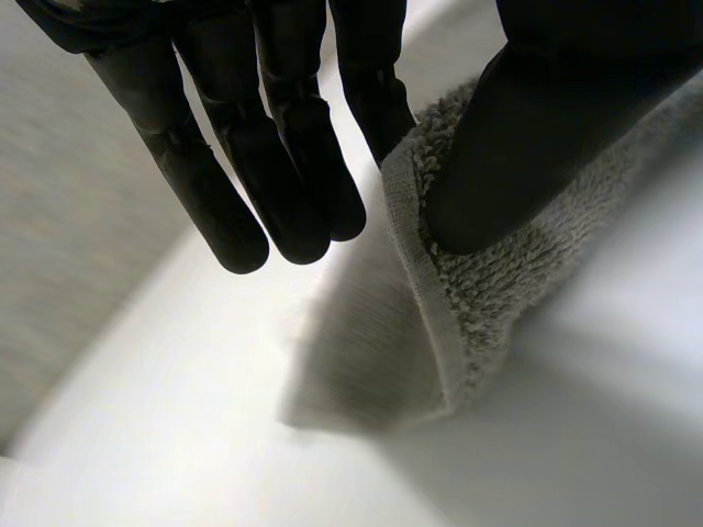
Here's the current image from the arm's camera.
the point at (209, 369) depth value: 13.9 inches
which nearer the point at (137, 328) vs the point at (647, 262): The point at (647, 262)
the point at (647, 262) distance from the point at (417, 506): 5.3 inches
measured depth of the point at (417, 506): 6.8 inches
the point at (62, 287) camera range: 21.8 inches
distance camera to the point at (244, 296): 15.3 inches
